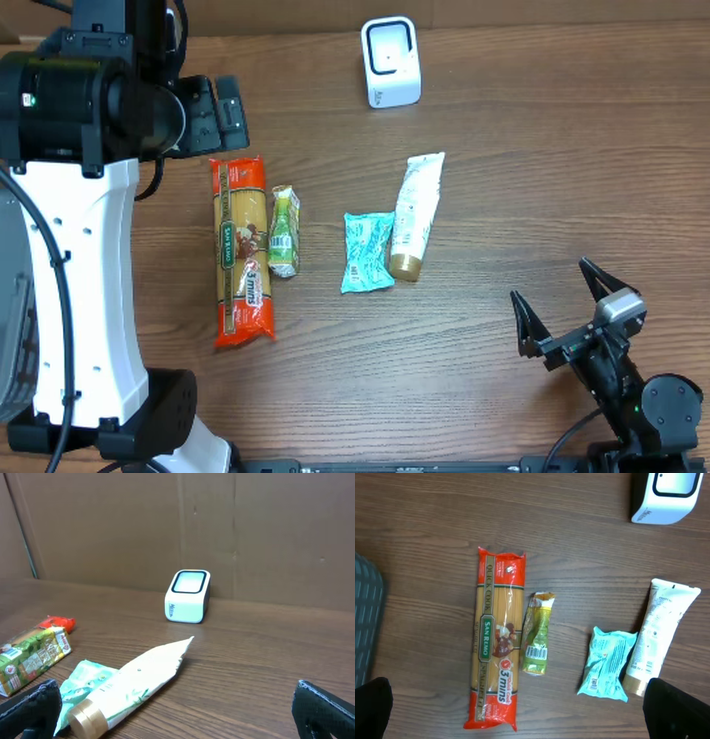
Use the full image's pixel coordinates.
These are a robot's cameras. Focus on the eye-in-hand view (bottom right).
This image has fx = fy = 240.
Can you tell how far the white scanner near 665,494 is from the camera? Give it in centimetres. About 41.1 centimetres
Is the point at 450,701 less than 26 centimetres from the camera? No
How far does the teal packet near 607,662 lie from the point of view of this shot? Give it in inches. About 17.0 inches
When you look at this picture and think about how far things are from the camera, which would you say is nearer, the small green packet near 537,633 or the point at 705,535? The small green packet near 537,633
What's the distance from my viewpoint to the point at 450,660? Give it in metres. About 0.426 metres
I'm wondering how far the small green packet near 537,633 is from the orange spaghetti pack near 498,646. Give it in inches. About 2.8 inches
